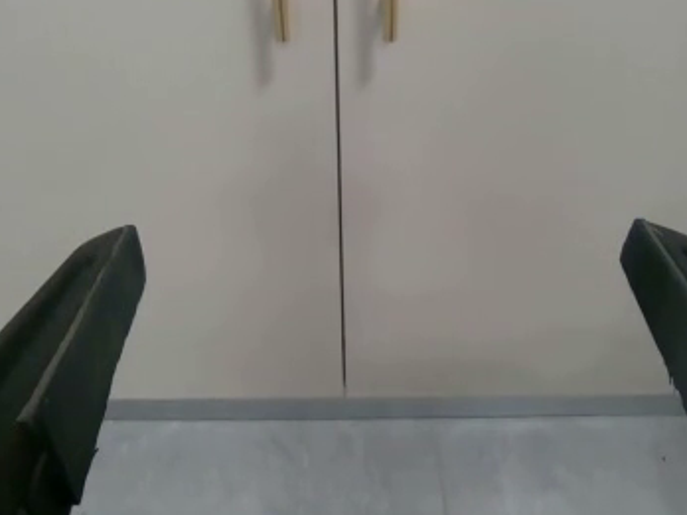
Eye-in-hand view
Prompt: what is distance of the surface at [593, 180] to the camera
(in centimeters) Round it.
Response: 60cm

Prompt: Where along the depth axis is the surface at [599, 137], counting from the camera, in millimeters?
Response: 575mm

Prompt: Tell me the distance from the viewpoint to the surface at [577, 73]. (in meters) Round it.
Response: 0.54m

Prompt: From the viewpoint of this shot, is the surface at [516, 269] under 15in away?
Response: no

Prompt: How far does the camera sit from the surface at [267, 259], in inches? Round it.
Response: 26in

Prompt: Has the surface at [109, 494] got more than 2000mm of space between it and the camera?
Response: no

